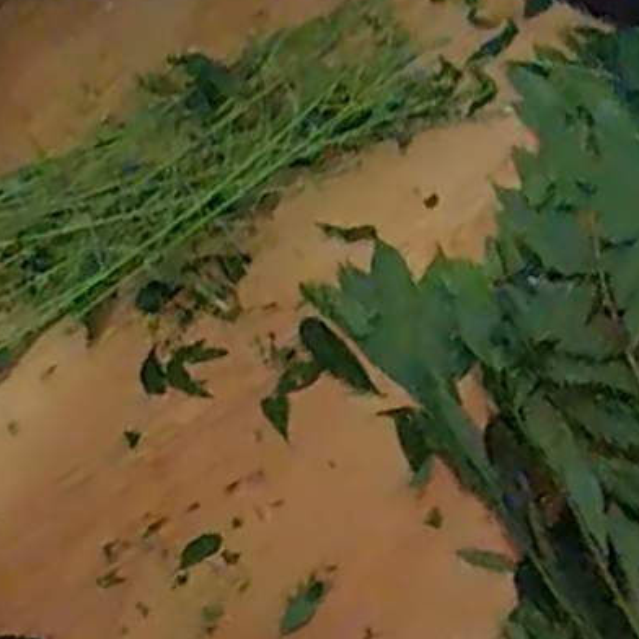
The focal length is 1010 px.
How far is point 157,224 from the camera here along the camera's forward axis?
0.917 meters

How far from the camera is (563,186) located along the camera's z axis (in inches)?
38.12

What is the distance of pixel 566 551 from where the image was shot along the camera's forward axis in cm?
75.0

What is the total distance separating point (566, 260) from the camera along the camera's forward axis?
910 millimetres

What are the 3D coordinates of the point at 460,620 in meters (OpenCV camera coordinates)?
(0.102, 0.218, 0.738)

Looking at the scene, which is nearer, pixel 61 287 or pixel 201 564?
pixel 201 564

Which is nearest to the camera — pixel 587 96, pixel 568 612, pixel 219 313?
pixel 568 612

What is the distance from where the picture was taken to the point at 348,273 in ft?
3.019

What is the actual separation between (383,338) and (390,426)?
8.9 cm

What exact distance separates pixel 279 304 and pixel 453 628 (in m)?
0.318

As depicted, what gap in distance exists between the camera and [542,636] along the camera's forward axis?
71.6cm

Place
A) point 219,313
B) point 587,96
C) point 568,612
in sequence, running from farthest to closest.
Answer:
1. point 587,96
2. point 219,313
3. point 568,612

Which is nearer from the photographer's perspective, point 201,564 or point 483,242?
point 201,564

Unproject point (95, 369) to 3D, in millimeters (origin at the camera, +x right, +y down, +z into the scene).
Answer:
(-194, 43, 868)

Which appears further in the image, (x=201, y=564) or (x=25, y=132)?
(x=25, y=132)

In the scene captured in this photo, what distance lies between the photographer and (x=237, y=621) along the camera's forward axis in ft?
2.433

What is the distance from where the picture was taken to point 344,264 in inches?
36.35

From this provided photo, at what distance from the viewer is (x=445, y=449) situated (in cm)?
81.2

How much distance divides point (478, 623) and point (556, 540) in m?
0.085

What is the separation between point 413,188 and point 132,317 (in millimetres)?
290

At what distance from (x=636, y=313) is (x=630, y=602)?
25.1 cm

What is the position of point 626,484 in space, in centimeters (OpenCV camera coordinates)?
(23.1, 12.5, 77.2)

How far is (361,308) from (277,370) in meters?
0.095
